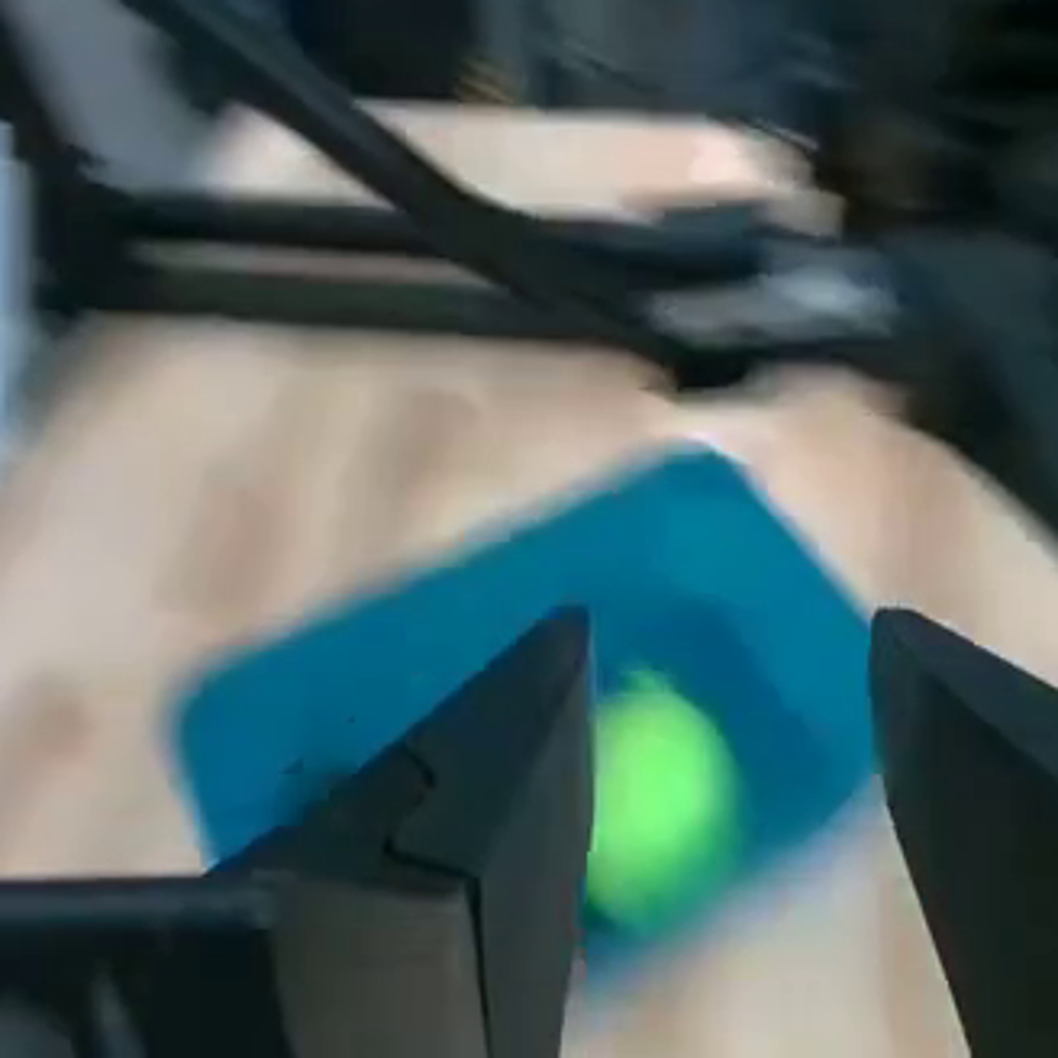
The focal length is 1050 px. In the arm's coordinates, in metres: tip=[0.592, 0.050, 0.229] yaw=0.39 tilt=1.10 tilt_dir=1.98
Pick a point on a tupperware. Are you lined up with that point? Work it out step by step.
Tupperware: at (466, 627)
Spot straight below the gripper: below the picture
Error right in the picture ≈ -0.080 m
Error up in the picture ≈ 0.134 m
Picture right, in the arm's axes = (cos(yaw), sin(yaw)) = (cos(0.39), sin(0.39)) = (0.925, 0.380)
Picture up, in the arm's axes = (-sin(yaw), cos(yaw)) = (-0.380, 0.925)
Move = error right × picture right + error up × picture up = -0.080 × (0.925, 0.380) + 0.134 × (-0.380, 0.925) = (-0.125, 0.094) m
Goal = tip + move = (0.592, 0.050) + (-0.125, 0.094) = (0.467, 0.144) m
Length of the move = √((-0.125)² + 0.094²) = 0.156 m
Lined up (within 0.02 m)? 0.156 ≥ 0.02, so no
